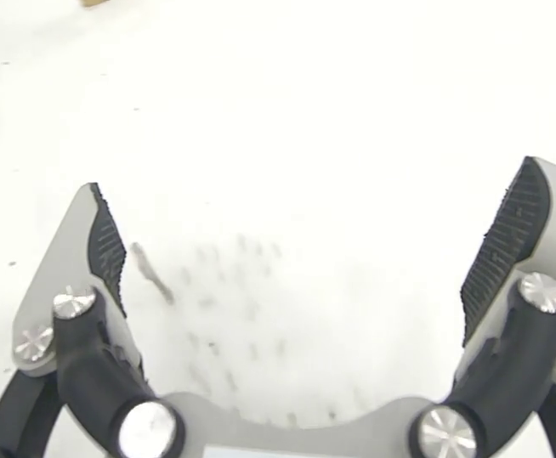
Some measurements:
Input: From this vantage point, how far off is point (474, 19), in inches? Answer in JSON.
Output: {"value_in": 10.0}
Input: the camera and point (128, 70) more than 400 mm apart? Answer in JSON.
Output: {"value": false}
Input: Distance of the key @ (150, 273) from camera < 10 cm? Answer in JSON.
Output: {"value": false}
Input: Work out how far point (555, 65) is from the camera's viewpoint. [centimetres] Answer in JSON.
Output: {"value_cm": 24.0}
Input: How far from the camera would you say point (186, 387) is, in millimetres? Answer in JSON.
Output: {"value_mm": 199}
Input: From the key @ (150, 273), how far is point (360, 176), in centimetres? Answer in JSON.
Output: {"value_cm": 12.3}
